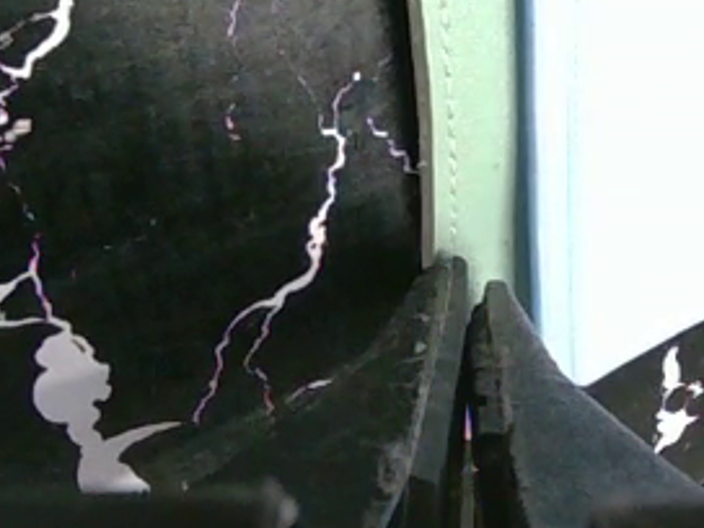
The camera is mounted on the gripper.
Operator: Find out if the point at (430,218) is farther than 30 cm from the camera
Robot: no
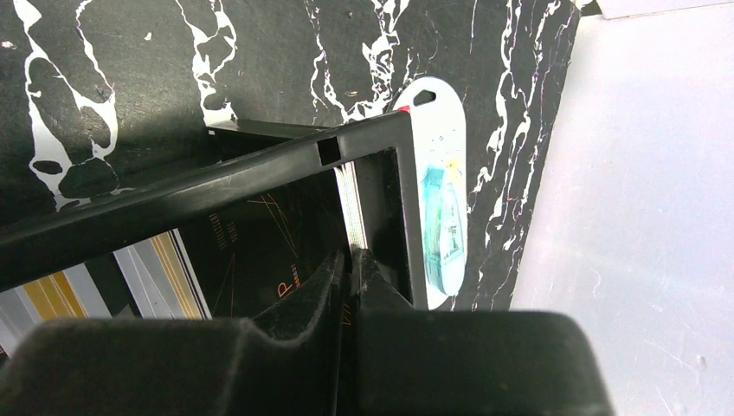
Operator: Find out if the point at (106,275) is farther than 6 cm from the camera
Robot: yes
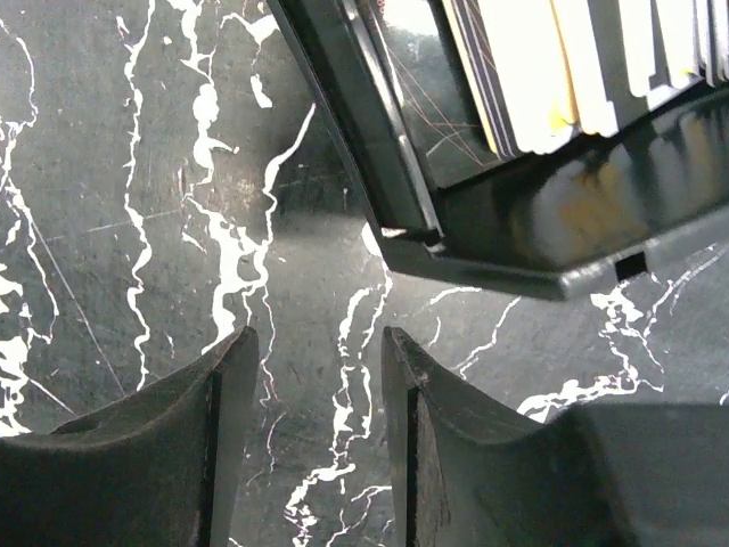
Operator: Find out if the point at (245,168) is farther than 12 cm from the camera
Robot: yes
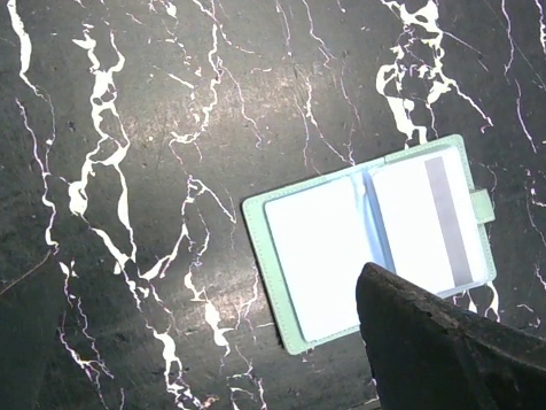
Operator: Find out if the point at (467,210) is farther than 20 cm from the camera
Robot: yes
